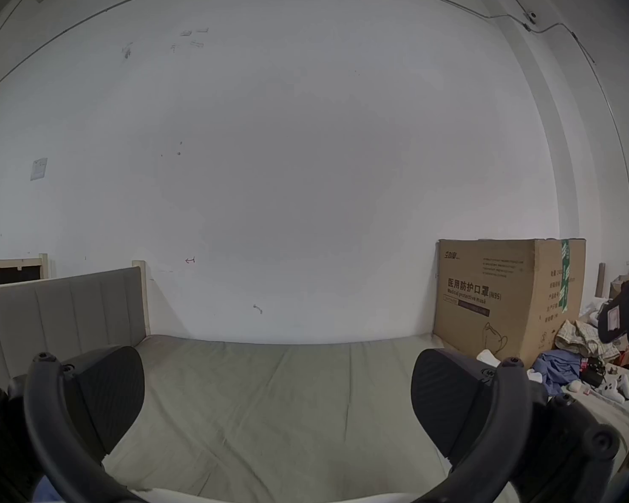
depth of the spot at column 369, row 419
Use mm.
564 mm
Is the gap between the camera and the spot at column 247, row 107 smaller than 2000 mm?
yes
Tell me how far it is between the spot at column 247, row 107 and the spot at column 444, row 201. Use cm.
116.2 cm
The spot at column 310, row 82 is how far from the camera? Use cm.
109.1 cm
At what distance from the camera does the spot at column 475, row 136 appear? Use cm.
120.2 cm
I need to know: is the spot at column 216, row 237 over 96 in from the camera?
no
